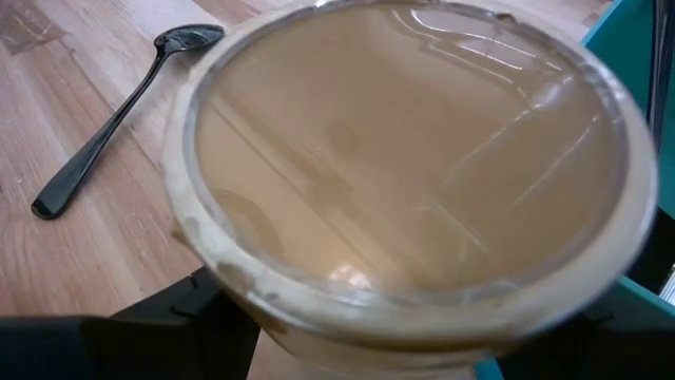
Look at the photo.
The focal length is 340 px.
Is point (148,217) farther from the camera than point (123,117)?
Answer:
no
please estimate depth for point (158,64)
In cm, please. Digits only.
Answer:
21.9
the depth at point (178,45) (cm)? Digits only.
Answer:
22.9
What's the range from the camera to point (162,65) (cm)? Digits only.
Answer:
23.1
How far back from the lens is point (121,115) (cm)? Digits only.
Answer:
20.0
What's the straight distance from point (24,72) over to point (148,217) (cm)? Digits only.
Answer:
17.2
